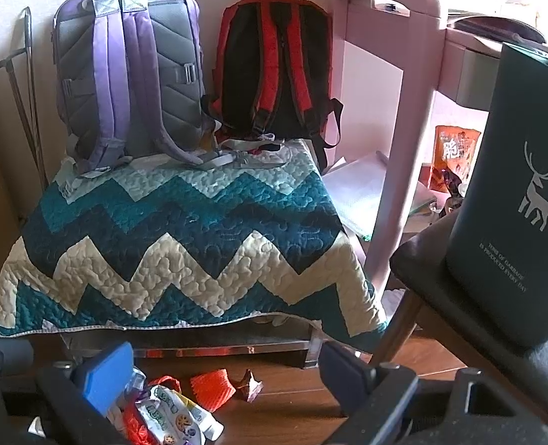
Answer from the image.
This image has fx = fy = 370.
Q1. What distance is the orange snack packet at pixel x=453, y=157 from the camera at (inches)?
A1. 37.6in

Q2. Check whether the pink desk at pixel x=401, y=130 lies at a greater depth than the spot at x=470, y=43.
A2. Yes

Q3. Give the depth of the dark chair seat at pixel x=481, y=314 relative to the camera. I need it in inches.
A3. 15.9in

Q4. How far from the camera would you say the spot at x=97, y=47 is (inches)?
A4. 22.7in

